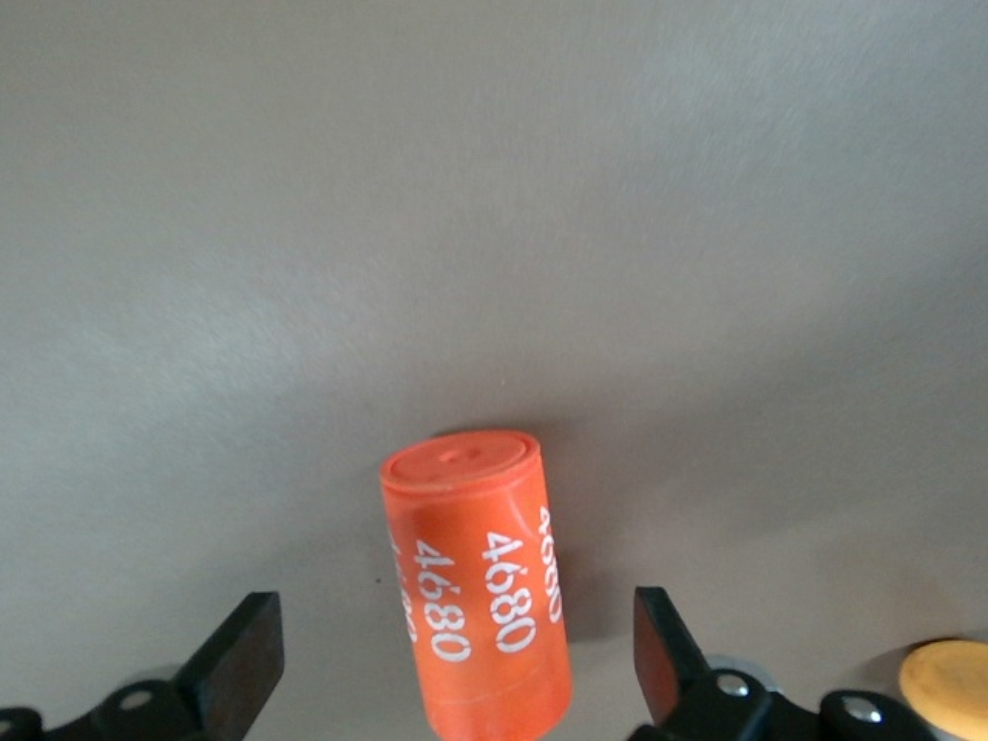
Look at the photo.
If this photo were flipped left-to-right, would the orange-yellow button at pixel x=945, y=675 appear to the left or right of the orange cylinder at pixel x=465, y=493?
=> left
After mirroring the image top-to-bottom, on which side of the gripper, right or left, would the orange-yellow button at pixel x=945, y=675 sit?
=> right
